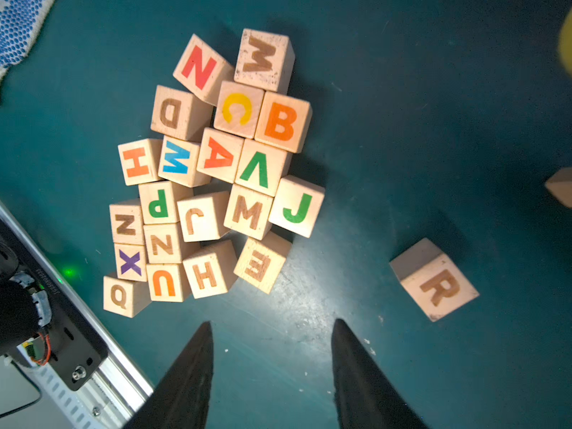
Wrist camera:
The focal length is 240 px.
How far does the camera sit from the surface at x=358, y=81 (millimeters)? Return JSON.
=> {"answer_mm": 168}
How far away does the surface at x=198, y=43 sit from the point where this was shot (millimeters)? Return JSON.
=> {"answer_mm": 152}
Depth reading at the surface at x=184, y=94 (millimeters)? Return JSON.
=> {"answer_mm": 157}
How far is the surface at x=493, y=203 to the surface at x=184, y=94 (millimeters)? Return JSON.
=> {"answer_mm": 216}
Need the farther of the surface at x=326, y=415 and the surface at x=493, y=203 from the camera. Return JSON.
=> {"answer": "surface at x=326, y=415"}
